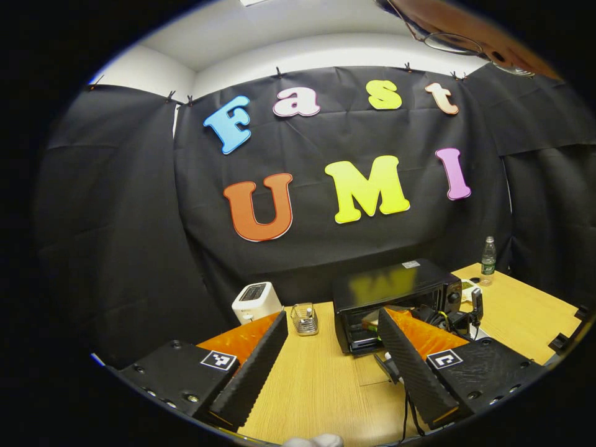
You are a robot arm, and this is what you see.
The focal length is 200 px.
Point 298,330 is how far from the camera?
0.583 m
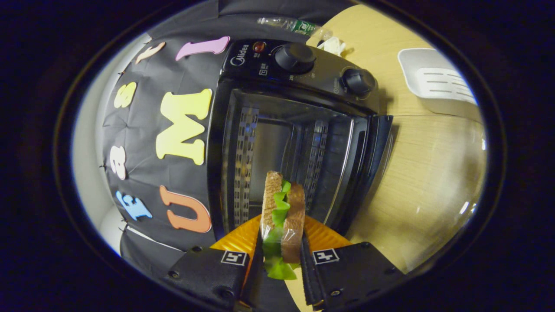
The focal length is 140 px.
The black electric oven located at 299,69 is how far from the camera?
0.093 m
